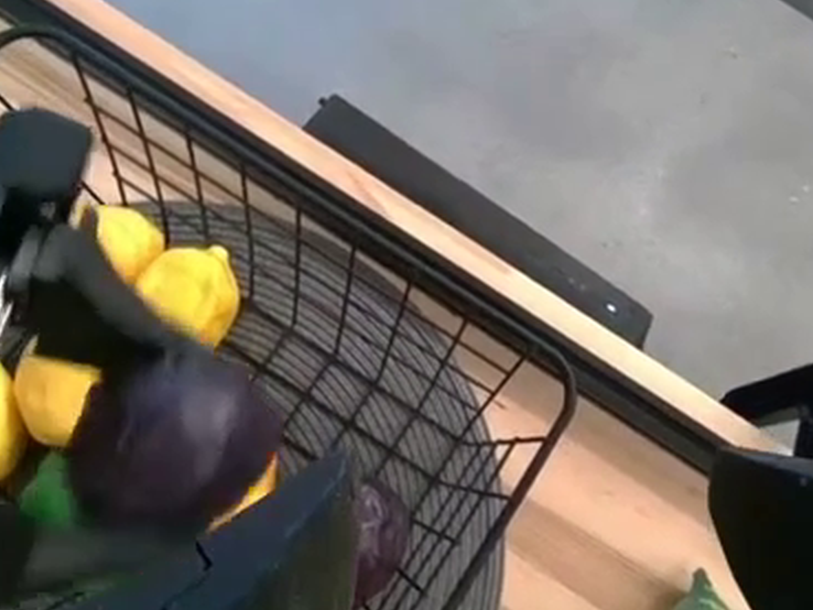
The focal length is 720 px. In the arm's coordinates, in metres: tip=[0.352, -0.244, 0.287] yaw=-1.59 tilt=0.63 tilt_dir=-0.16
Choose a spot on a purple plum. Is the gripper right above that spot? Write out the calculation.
Purple plum: at (377, 536)
Spot straight below the gripper: (440, 528)
Gap right in the image ≈ -0.032 m
Gap up in the image ≈ -0.006 m
Image right, in the arm's axes = (cos(yaw), sin(yaw)) = (cos(-1.59), sin(-1.59)) = (-0.019, -1.000)
Image up, in the arm's axes = (-sin(yaw), cos(yaw)) = (1.000, -0.019)
Move = gap right · image right + gap up · image up = -0.032 · (-0.019, -1.000) + (-0.006) · (1.000, -0.019) = (-0.005, 0.032) m
Target = tip + move = (0.352, -0.244) + (-0.005, 0.032) = (0.347, -0.212) m
Length of the move = √((-0.005)² + 0.032²) = 0.032 m
Lined up (within 0.02 m)? 0.032 ≥ 0.02, so no
